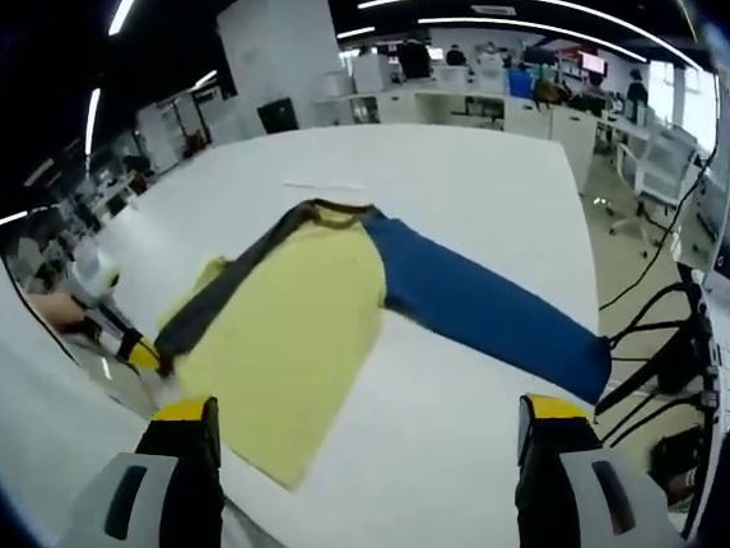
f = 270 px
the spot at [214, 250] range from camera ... 52.5 centimetres
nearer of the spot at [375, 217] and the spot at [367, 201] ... The spot at [375, 217]
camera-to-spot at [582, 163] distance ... 153.2 centimetres
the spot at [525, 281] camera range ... 32.1 centimetres
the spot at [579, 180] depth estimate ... 165.3 centimetres
